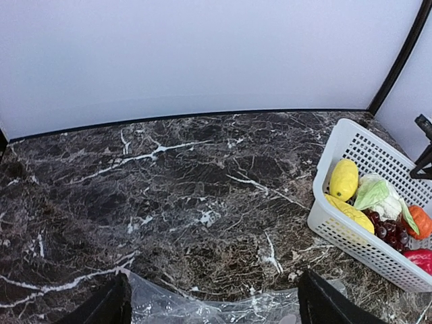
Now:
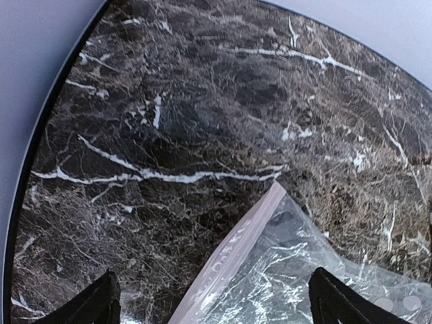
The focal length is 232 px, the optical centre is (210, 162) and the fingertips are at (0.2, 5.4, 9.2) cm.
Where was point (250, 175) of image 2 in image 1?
[111, 268]
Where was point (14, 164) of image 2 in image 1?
out of view
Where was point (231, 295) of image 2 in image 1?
out of view
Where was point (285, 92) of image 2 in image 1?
[124, 196]
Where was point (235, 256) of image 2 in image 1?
out of view
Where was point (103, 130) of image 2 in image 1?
[13, 268]
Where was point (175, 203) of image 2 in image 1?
[68, 304]
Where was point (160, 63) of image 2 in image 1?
[35, 210]
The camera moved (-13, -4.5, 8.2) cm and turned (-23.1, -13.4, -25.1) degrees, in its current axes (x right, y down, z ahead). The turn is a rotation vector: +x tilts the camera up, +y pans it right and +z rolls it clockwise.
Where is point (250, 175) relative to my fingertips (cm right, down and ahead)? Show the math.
In image 1: (111, 268)
Lens distortion: too large to triangulate
Estimated depth ≈ 24.3 cm
Right of the camera = (x - centre x) · depth / focal length = (250 - 210) · 24.3 / 232 = 4.2 cm
Down from the camera = (y - centre y) · depth / focal length = (175 - 162) · 24.3 / 232 = 1.4 cm
From the fingertips = (right, down, depth) - fingertips = (4.2, 1.4, 24.3) - (0.2, 5.4, 9.2) = (4.0, -4.0, 15.1) cm
If I closed now, would that point be between the fingertips? no
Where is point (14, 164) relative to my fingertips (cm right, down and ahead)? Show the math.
In image 1: out of view, so can't triangulate
Estimated depth ≈ 19.9 cm
Right of the camera ≈ -22.4 cm
Down from the camera ≈ 0.2 cm
From the fingertips = (right, down, depth) - fingertips = (-22.4, 0.2, 19.9) - (0.2, 5.4, 9.2) = (-22.6, -5.2, 10.7) cm
If I closed now, would that point be between the fingertips? no
